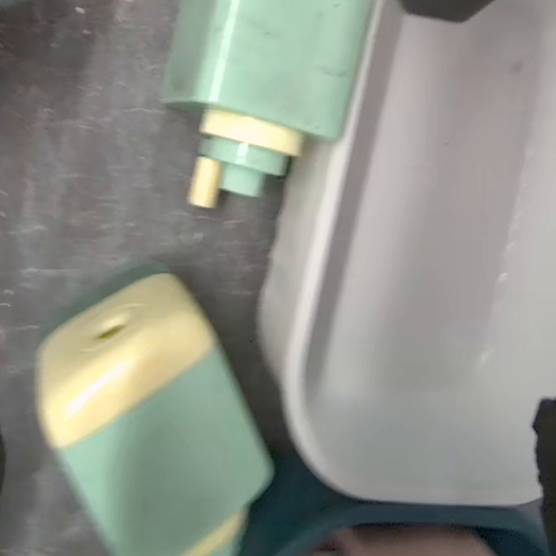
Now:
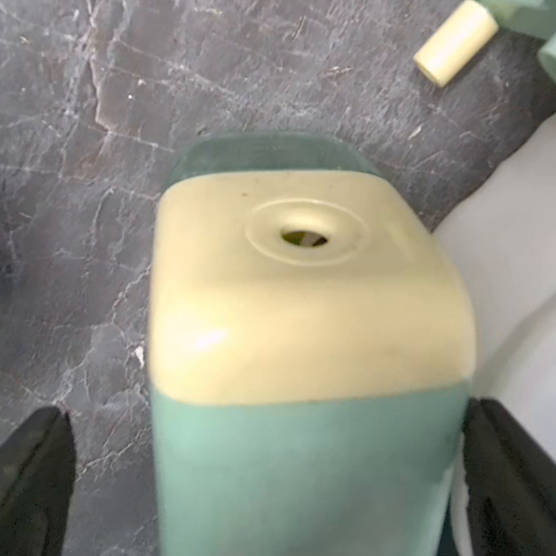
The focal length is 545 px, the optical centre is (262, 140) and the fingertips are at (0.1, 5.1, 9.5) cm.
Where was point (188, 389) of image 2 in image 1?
[75, 440]
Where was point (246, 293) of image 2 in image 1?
[80, 375]
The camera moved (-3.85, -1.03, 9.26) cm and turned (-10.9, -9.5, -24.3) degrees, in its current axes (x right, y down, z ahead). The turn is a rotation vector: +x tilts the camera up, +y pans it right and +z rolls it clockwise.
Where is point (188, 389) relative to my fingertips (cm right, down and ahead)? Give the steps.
Same point in image 1: (75, 440)
Lens distortion: small, but non-square pixels can throw off triangulation
Estimated depth ≈ 8.5 cm
Right of the camera ≈ -1.2 cm
Down from the camera ≈ 3.6 cm
From the fingertips = (right, down, depth) − fingertips = (-1.2, 3.6, 8.5) − (0.1, 5.1, 9.5) = (-1.3, -1.5, -1.0) cm
Would the fingertips close on that exact spot? maybe
